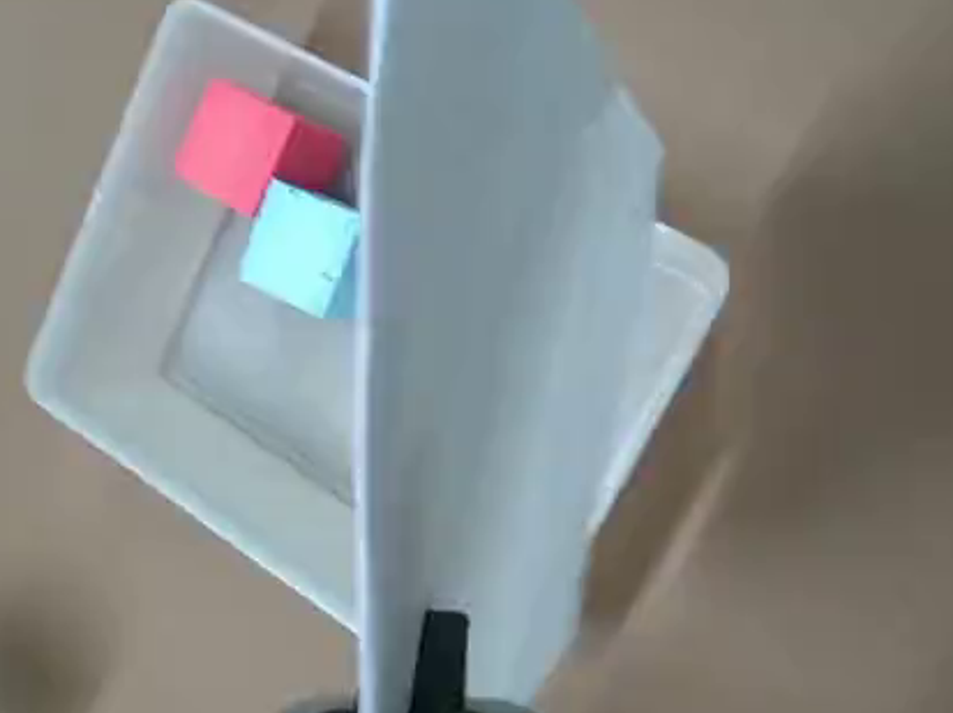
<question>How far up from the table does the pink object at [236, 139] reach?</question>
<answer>6.4 cm</answer>
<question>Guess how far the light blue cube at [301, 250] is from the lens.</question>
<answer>48.5 cm</answer>
